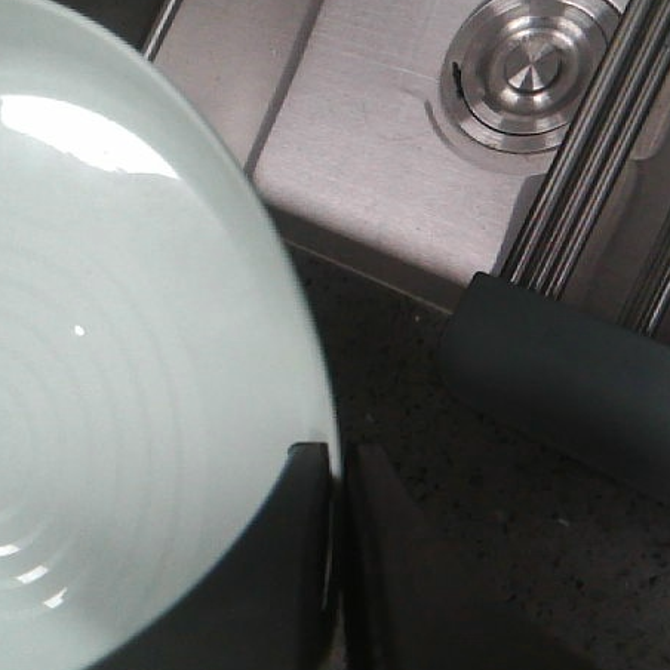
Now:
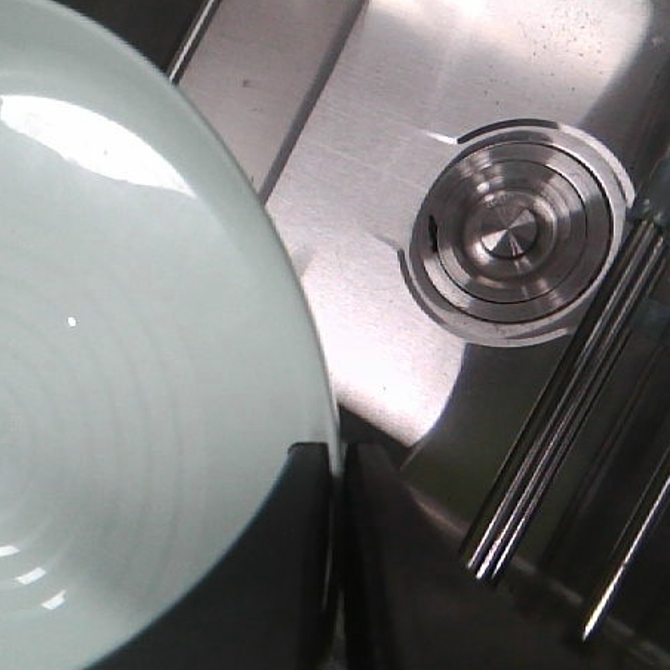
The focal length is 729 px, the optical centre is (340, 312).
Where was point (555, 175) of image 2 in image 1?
[569, 8]
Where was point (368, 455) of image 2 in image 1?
on the gripper
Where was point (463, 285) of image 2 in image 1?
[493, 125]
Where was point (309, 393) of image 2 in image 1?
moved
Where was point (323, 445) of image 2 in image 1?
on the gripper
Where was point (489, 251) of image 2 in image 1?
[516, 88]
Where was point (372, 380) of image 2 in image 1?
[409, 223]
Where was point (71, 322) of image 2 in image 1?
moved
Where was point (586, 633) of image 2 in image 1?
hidden
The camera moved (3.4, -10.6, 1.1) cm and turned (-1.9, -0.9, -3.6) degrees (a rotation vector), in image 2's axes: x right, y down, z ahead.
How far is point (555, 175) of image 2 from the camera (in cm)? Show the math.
Match in image 1: (569, 8)
Lens distortion: small
Without the rotation = (569, 8) rotated by (1.9, 0.9, 3.6) degrees = (605, -7)
Shift in y = -7 - 175 = -182 px
Pixels from centre = -7 - 312 = -319 px
Depth = (focal length * move down - pixels from centre * move ahead) / shift = (729 * (-10.6) - (-319) * 1.1) / (-182) = (-7727.4 - (-350.9)) / (-182) = -7376.5 / (-182) = 40.5 cm
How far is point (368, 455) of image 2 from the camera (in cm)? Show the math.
Match in image 1: it moves with the camera, so can't triangulate
Depth by eye ~ 10.9 cm
